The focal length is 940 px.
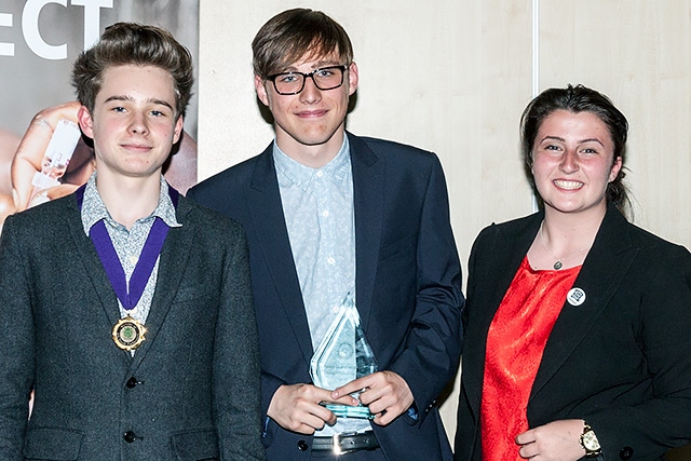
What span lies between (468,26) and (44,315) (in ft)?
6.41

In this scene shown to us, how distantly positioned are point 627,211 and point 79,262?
2.13 m

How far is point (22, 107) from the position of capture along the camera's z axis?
10.6 feet

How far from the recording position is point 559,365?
254 cm

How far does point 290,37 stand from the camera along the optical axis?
2752 millimetres

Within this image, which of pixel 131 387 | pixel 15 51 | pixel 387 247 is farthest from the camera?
pixel 15 51

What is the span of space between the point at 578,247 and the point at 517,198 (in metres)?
0.88

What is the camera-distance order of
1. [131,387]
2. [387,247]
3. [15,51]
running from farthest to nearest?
[15,51], [387,247], [131,387]

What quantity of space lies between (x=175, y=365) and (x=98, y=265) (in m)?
0.32

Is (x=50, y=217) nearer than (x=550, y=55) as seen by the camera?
Yes

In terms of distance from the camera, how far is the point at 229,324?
99.0 inches

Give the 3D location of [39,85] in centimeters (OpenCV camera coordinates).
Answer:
(-106, -50, 325)

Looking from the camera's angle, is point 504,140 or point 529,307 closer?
point 529,307

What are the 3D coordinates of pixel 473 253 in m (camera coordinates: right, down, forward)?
(0.41, 0.07, 3.03)

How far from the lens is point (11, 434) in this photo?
230cm

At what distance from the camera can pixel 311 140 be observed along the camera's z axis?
273cm

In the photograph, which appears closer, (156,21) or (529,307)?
(529,307)

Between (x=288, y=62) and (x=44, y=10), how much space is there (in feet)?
3.49

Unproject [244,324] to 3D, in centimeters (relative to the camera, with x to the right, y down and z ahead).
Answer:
(-27, 25, 253)

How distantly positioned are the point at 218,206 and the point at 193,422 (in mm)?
699

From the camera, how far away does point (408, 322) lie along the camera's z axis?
109 inches

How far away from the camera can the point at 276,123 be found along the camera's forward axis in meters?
2.82

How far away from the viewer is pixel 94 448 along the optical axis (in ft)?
7.51
